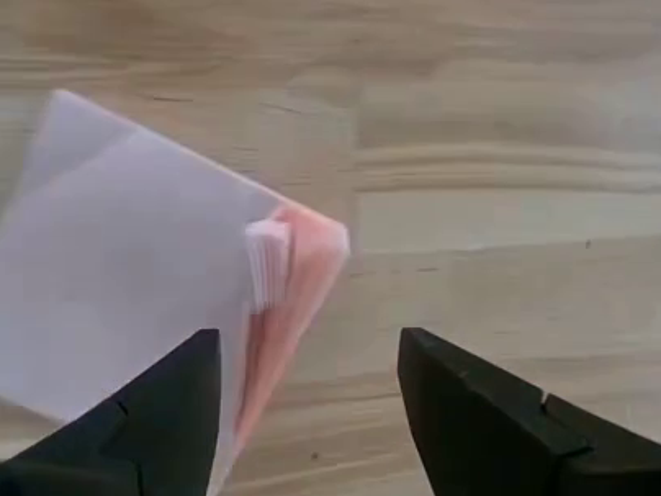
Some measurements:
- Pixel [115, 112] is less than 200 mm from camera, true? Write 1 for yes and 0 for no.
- 1
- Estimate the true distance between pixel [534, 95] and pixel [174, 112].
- My estimate is 94 mm.
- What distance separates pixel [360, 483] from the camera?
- Somewhere near 167 mm.
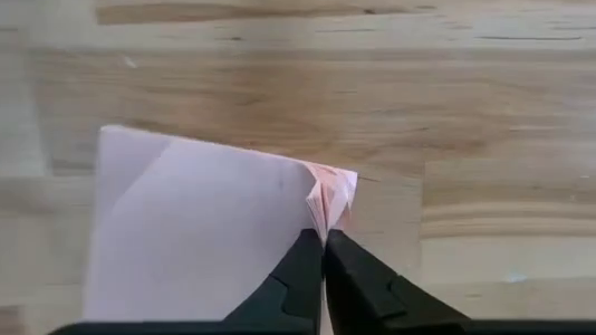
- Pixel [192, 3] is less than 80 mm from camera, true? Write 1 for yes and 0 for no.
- 0
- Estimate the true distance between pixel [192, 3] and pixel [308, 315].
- My estimate is 93 mm.
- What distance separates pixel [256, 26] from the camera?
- Somewhere near 109 mm.
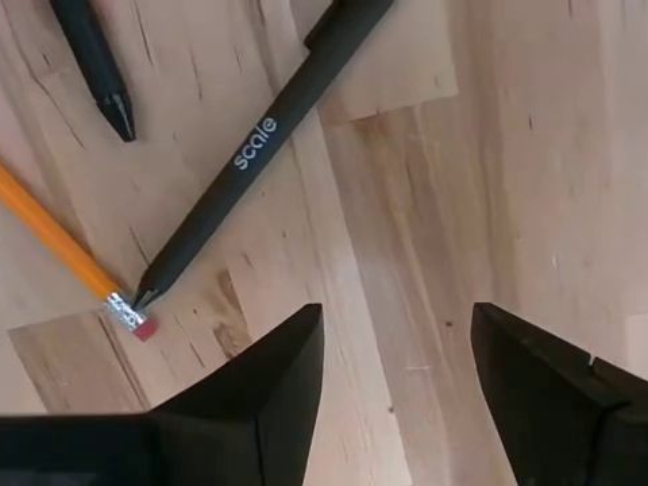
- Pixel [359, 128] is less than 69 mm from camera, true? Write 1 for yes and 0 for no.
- 0
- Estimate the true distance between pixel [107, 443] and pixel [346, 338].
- My estimate is 124 mm.
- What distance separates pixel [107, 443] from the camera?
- Somewhere near 37 mm.
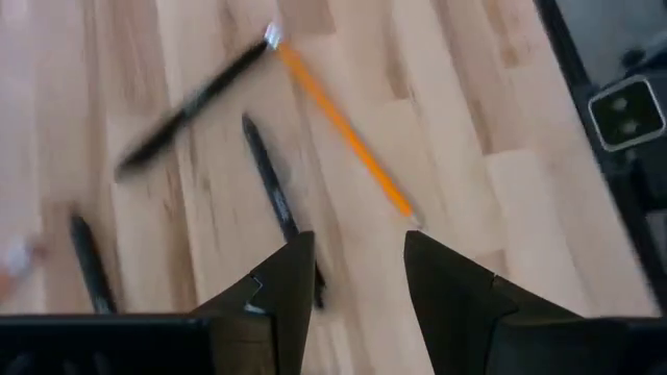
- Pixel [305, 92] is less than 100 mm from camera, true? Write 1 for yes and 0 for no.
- 0
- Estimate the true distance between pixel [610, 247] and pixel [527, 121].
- My estimate is 113 mm.
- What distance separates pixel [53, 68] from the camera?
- Somewhere near 232 mm.
